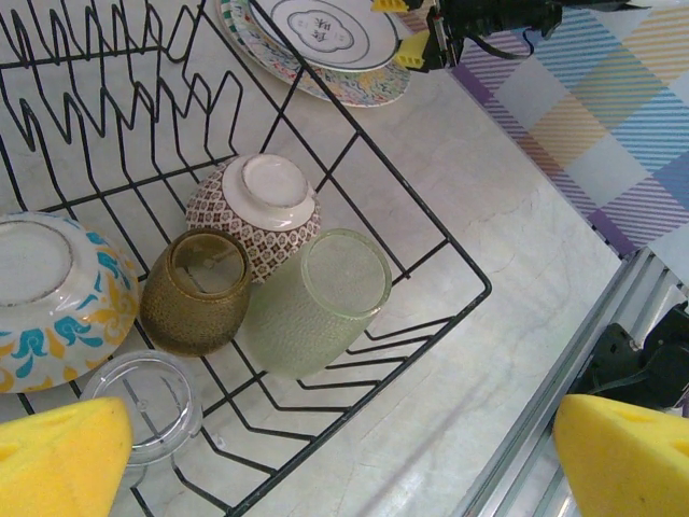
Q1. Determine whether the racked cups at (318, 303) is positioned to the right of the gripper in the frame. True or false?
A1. false

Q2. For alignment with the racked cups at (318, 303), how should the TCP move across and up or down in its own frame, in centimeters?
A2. 1.2 to the left, 5.1 down

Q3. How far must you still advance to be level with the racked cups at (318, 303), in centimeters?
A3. 13.1

